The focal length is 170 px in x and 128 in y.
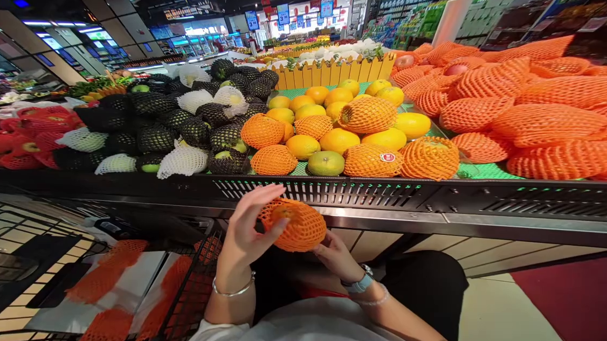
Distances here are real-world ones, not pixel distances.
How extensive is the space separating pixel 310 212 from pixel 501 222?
43.9 centimetres

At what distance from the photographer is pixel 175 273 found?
53.3 cm

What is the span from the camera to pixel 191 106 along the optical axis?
0.417 m

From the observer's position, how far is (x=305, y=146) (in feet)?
1.223

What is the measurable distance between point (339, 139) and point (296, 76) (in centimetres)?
54.5

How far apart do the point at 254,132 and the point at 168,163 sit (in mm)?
209

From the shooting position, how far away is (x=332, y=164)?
1.060ft

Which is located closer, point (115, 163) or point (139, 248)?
point (115, 163)

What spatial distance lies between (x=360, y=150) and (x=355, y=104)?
11.7 centimetres

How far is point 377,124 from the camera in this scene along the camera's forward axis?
336 mm

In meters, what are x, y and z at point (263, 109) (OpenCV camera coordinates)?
(-0.127, -0.252, 0.507)

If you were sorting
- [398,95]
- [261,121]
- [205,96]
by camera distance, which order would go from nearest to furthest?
1. [261,121]
2. [205,96]
3. [398,95]

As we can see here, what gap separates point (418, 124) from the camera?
0.398 meters

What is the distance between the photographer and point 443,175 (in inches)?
12.63

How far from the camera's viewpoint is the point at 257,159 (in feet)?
1.148

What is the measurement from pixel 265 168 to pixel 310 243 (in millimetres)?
186

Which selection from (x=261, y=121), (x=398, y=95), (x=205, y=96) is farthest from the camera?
(x=398, y=95)

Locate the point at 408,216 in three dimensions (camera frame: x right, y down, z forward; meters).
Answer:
(0.237, 0.138, 0.433)

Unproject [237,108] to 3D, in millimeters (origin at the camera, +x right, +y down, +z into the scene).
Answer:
(-180, -224, 431)

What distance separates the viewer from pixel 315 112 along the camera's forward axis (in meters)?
0.472

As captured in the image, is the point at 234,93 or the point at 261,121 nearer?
the point at 261,121

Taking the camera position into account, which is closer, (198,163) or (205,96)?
(198,163)

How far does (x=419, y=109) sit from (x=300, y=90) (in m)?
0.366
